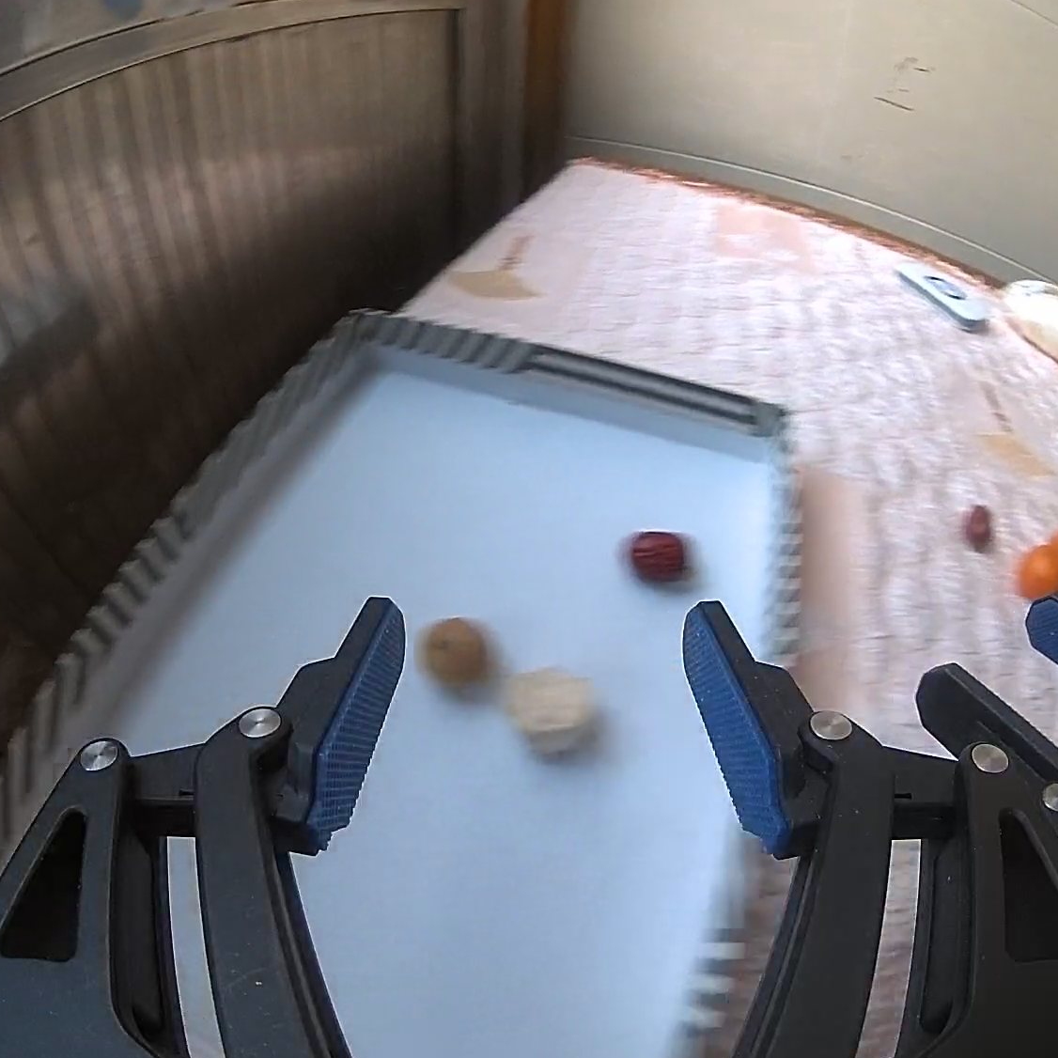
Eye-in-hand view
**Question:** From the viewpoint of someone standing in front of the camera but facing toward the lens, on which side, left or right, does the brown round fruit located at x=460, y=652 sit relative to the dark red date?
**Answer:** right

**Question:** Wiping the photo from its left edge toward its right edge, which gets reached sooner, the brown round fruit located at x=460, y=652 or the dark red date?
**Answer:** the brown round fruit

